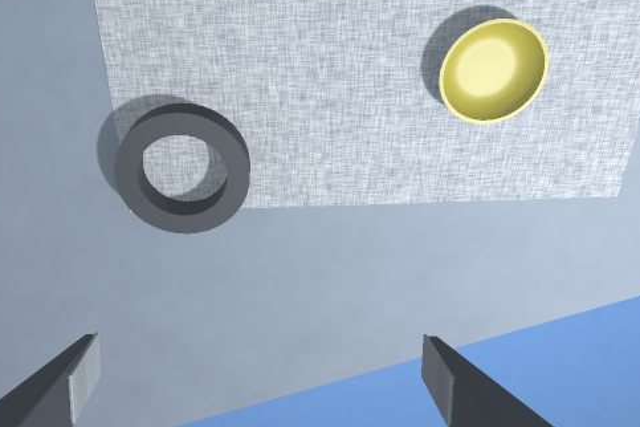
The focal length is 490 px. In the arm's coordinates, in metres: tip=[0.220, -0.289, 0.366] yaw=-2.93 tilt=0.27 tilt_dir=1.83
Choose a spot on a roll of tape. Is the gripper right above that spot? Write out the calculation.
Roll of tape: at (168, 207)
Going straight down, the gripper lands at: (257, 100)
Offset right in the image ≈ -0.078 m
Offset up in the image ≈ -0.094 m
Image right, in the arm's axes = (cos(yaw), sin(yaw)) = (cos(-2.93), sin(-2.93)) = (-0.978, -0.210)
Image up, in the arm's axes = (-sin(yaw), cos(yaw)) = (0.210, -0.978)
Move = offset right × image right + offset up × image up = -0.078 × (-0.978, -0.210) + (-0.094) × (0.210, -0.978) = (0.057, 0.108) m
Target = tip + move = (0.220, -0.289) + (0.057, 0.108) = (0.277, -0.181) m
Distance to move = √(0.057² + 0.108²) = 0.122 m
Lined up (within 0.02 m)? 0.122 ≥ 0.02, so no
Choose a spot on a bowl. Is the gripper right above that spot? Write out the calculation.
Bowl: at (493, 70)
Going straight down, the gripper lands at: (257, 100)
Offset right in the image ≈ 0.190 m
Offset up in the image ≈ 0.027 m
Image right, in the arm's axes = (cos(yaw), sin(yaw)) = (cos(-2.93), sin(-2.93)) = (-0.978, -0.210)
Image up, in the arm's axes = (-sin(yaw), cos(yaw)) = (0.210, -0.978)
Move = offset right × image right + offset up × image up = 0.190 × (-0.978, -0.210) + 0.027 × (0.210, -0.978) = (-0.180, -0.066) m
Target = tip + move = (0.220, -0.289) + (-0.180, -0.066) = (0.040, -0.355) m
Distance to move = √((-0.180)² + (-0.066)²) = 0.192 m
Lined up (within 0.02 m)? 0.192 ≥ 0.02, so no
